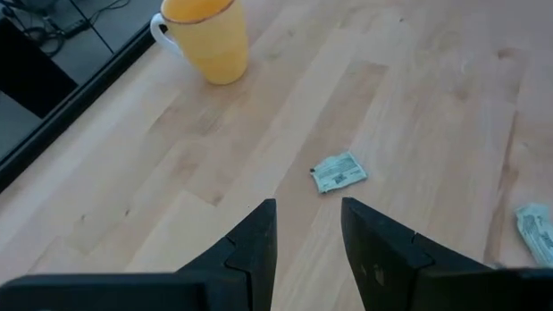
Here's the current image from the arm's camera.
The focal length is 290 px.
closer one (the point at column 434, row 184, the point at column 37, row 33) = The point at column 434, row 184
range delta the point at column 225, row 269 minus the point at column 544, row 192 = -19.5 cm
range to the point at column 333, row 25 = 41.5 cm
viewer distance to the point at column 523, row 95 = 30.9 cm
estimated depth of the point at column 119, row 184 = 32.9 cm
